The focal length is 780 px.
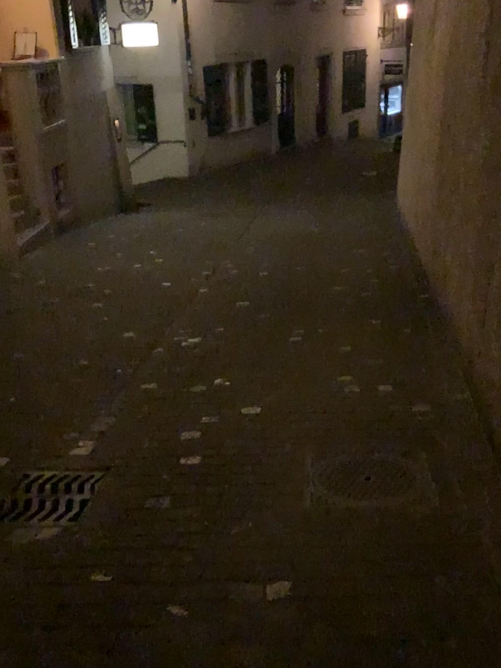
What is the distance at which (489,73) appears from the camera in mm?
3844

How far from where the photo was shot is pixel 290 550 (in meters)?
2.66

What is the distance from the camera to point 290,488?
3.15 metres

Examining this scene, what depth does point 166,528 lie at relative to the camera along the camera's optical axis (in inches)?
114

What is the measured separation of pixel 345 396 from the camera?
13.6 feet

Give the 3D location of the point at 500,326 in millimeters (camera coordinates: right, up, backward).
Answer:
(1046, 31, -3233)

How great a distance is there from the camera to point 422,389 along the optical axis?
4.16m

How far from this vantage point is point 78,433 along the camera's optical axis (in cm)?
388

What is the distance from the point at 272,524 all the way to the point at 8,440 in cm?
159

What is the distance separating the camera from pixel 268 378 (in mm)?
4505

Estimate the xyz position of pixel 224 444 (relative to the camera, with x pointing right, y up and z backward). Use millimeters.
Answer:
(-121, -516, -3642)

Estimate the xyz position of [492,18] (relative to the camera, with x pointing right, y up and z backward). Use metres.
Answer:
(1.17, 1.52, -3.79)

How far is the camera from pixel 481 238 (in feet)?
12.7
